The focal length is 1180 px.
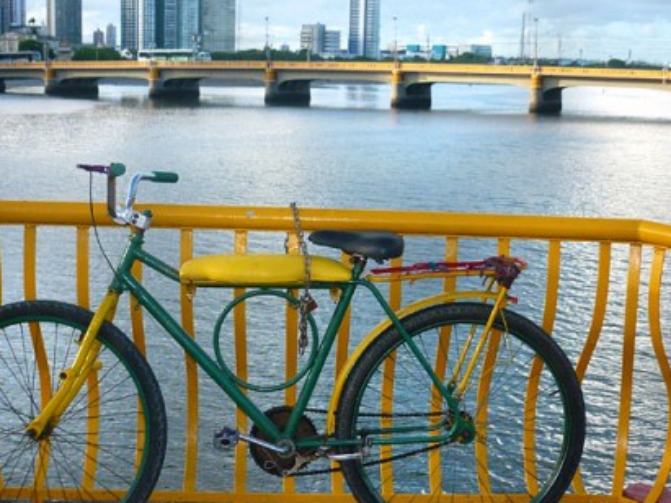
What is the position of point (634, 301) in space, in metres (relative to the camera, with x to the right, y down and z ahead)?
(1.05, 0.17, 4.15)

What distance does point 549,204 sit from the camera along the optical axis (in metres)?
31.1

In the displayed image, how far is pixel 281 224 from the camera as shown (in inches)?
155

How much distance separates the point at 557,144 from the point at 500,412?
142 ft

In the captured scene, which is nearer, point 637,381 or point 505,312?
point 505,312

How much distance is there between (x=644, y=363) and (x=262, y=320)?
16.0 ft

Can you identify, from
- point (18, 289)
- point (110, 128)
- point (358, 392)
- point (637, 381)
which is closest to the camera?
point (358, 392)

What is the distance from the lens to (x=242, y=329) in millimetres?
4142

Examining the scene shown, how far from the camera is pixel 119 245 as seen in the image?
68.7ft

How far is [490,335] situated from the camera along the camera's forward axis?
389cm

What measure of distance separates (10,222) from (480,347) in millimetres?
1670

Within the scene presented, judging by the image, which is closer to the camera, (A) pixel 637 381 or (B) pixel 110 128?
(A) pixel 637 381

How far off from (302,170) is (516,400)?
27.0 meters

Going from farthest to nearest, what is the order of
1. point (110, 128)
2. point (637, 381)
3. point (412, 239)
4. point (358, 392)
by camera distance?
point (110, 128), point (412, 239), point (637, 381), point (358, 392)

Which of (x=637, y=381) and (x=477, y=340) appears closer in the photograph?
(x=477, y=340)

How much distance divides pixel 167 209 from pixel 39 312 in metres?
0.59

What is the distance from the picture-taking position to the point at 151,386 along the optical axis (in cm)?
355

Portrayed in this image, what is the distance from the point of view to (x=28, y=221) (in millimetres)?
3935

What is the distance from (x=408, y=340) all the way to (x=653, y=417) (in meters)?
9.43

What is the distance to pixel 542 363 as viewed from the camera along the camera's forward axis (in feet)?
12.9

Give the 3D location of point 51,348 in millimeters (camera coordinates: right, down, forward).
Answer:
(-3000, 1026, 12432)

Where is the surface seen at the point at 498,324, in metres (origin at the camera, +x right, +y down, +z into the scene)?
(0.51, 0.23, 3.67)

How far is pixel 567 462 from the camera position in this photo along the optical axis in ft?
12.4
